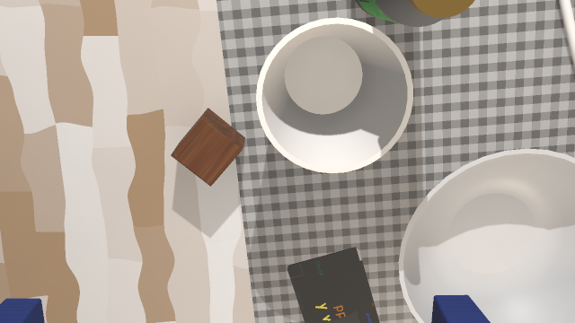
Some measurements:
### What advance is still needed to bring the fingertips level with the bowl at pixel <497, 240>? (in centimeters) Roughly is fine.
Roughly 24 centimeters.

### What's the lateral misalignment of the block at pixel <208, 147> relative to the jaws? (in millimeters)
34 millimeters left, roughly.

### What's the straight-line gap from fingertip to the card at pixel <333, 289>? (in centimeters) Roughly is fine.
29 centimeters, roughly.

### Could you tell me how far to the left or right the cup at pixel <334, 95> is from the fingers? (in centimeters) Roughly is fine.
About 5 centimeters right, I think.

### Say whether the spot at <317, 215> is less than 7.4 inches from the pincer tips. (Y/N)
N.

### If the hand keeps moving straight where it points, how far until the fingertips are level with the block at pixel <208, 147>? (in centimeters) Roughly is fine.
22 centimeters more.

